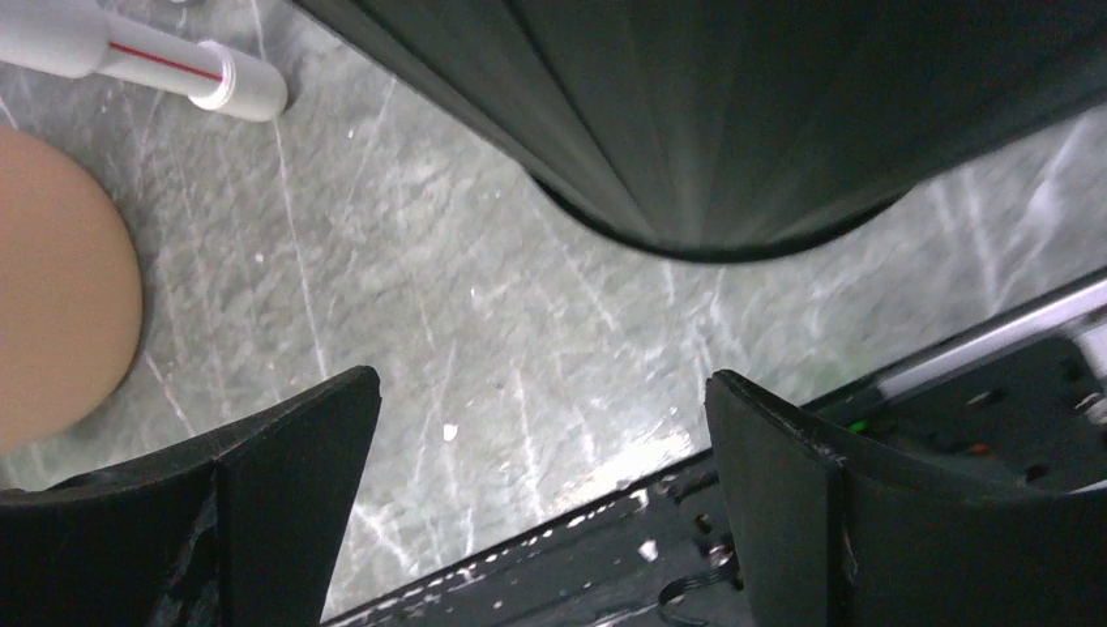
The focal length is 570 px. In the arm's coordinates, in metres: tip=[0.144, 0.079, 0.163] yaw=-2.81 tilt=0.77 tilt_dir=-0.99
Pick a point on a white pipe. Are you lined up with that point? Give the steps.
White pipe: pixel (67, 39)
Where the gripper would land, going straight down: (624, 308)
Error right in the picture ~ -0.187 m
Error up in the picture ~ 0.109 m
Picture right, in the arm's axes = (cos(yaw), sin(yaw)) = (cos(-2.81), sin(-2.81)) = (-0.946, -0.326)
Picture up, in the arm's axes = (-sin(yaw), cos(yaw)) = (0.326, -0.946)
Move = error right * picture right + error up * picture up = -0.187 * (-0.946, -0.326) + 0.109 * (0.326, -0.946) = (0.212, -0.042) m
New position = tip + move = (0.144, 0.079) + (0.212, -0.042) = (0.356, 0.037) m
Distance to move = sqrt(0.212**2 + (-0.042)**2) = 0.216 m
Lined up (within 0.02 m)? 0.216 >= 0.02, so no
